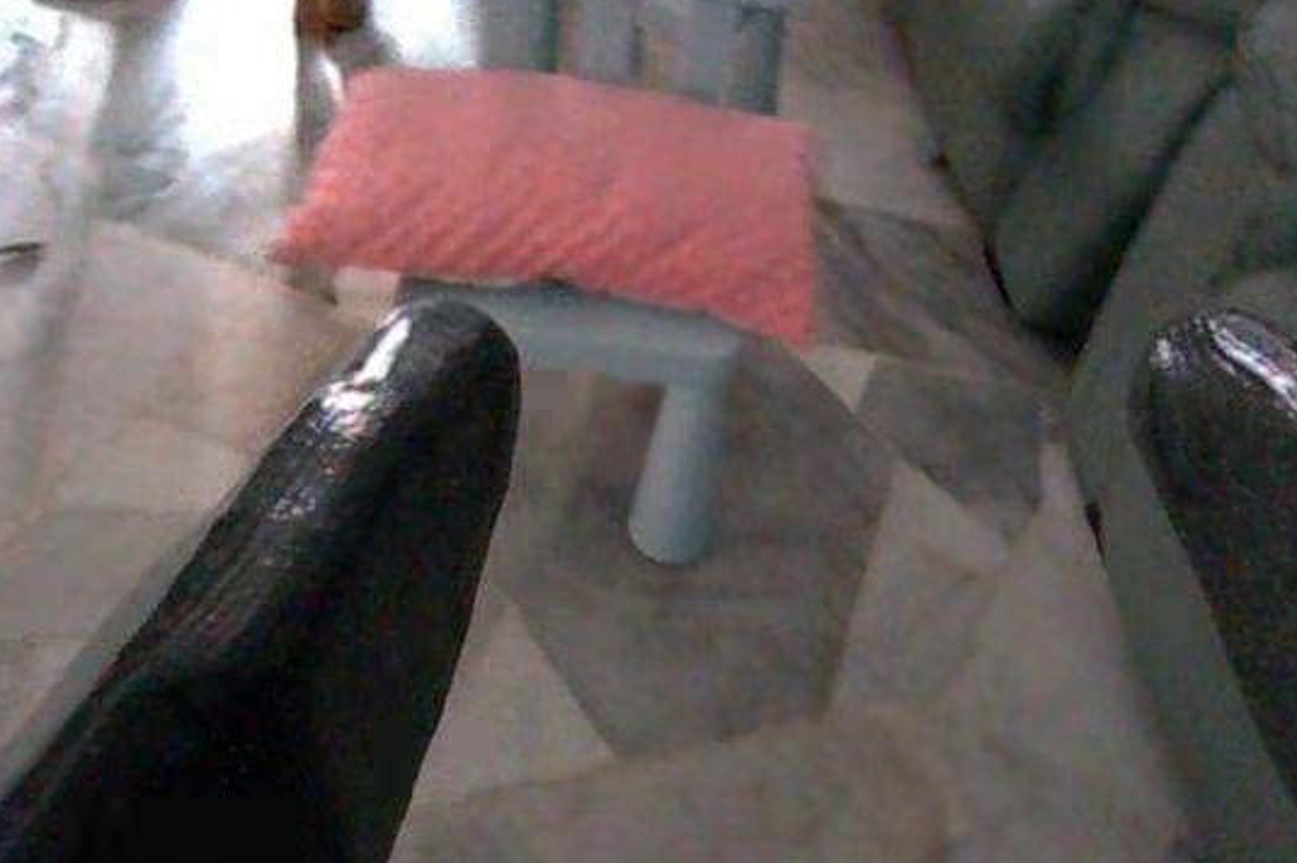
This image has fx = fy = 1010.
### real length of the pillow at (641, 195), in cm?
38.4 cm

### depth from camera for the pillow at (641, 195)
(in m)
0.771 m

